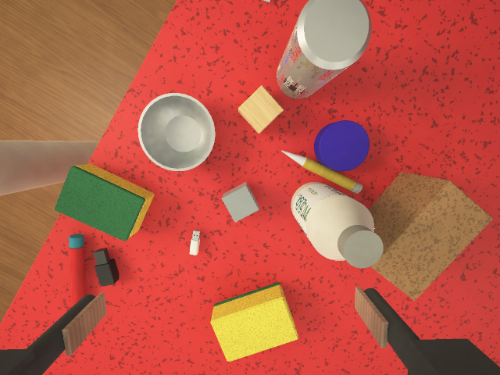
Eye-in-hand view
Q: how should the end effector move to reach the cylinder at pixel (x=341, y=145), relative to itself
Answer in centimetres. Format: JSON Use signs: + is right and down and forward.
A: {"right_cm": 11.5, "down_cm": -6.8, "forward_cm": 19.7}
Q: how should the end effector move to reach the marker at pixel (x=326, y=173), relative to itself
Answer in centimetres. Format: JSON Count right and down and forward as positive.
A: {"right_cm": 10.4, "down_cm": -3.5, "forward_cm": 21.1}
Q: how should the end effector move to reach the bowl at pixel (x=176, y=132), relative to itself
Answer in centimetres. Format: JSON Use signs: + is right and down and forward.
A: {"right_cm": -7.8, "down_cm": -8.3, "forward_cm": 21.8}
Q: how should the end effector move to reach the can at pixel (x=323, y=44), relative to itself
Answer in centimetres. Format: JSON Positive means right and down and forward.
A: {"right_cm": 6.1, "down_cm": -13.7, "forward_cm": 8.8}
Q: how should the end effector move to reach the bottle at pixel (x=337, y=225), relative to itself
Answer in centimetres. Format: JSON Use signs: + is right and down and forward.
A: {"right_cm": 8.1, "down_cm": -0.3, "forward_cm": 10.1}
Q: how should the end effector move to reach the cube at pixel (x=260, y=109), relative to itself
Answer in centimetres. Format: JSON Count right and down and forward as positive.
A: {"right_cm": 2.1, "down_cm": -10.6, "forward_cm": 18.7}
